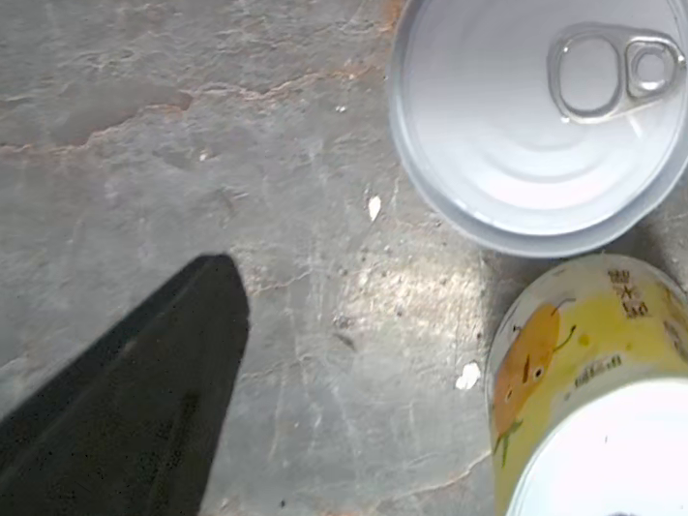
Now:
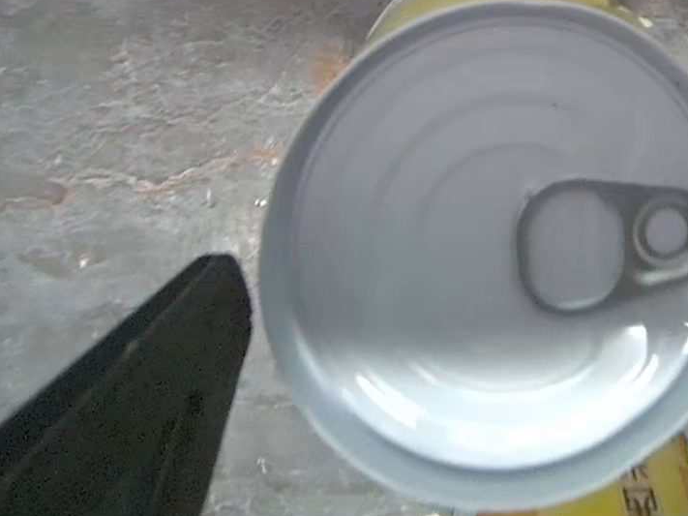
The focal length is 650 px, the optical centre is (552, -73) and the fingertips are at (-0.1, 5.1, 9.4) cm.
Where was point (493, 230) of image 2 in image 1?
[534, 62]
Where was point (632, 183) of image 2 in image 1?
[625, 26]
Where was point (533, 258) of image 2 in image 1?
[561, 79]
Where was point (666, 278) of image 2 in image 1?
[650, 94]
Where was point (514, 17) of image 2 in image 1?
out of view
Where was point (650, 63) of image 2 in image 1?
out of view
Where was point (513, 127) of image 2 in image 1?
out of view
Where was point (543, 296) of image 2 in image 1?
[568, 103]
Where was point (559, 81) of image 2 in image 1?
out of view
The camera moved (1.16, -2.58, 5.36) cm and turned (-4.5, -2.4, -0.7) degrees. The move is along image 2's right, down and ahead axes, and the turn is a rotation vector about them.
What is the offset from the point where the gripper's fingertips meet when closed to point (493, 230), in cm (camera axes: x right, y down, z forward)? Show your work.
Same point in image 1: (534, 62)
Lens distortion: small
Without the rotation = (534, 62) rotated by (4.5, 2.4, 0.7) degrees = (560, 9)
Shift in y = 9 - 230 = -221 px
Pixels from centre = 9 - (-73) = 82 px
Depth = (focal length * move down - pixels from centre * move ahead) / shift = (650 * (-2.58) - 82 * 5.36) / (-221) = (-1677 - 439.52) / (-221) = -2116.52 / (-221) = 9.6 cm
Right of the camera: about -0.9 cm
Down from the camera: about 4.2 cm
From the fingertips = (right, down, depth) - fingertips = (-0.9, 4.2, 9.6) - (-0.1, 5.1, 9.4) = (-0.8, -0.9, 0.2) cm
If I closed now, would that point be between the fingertips? maybe
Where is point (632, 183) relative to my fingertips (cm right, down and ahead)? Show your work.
Same point in image 1: (625, 26)
Lens distortion: small
Without the rotation = (625, 26) rotated by (4.5, 2.4, 0.7) degrees = (651, -24)
Shift in y = -24 - 183 = -207 px
Pixels from centre = -24 - (-73) = 49 px
Depth = (focal length * move down - pixels from centre * move ahead) / shift = (650 * (-2.58) - 49 * 5.36) / (-207) = (-1677 - 262.64) / (-207) = -1939.64 / (-207) = 9.4 cm
Right of the camera: about 1.2 cm
Down from the camera: about 3.5 cm
From the fingertips = (right, down, depth) - fingertips = (1.2, 3.5, 9.4) - (-0.1, 5.1, 9.4) = (1.3, -1.6, 0.0) cm
If I closed now, would that point be between the fingertips? maybe
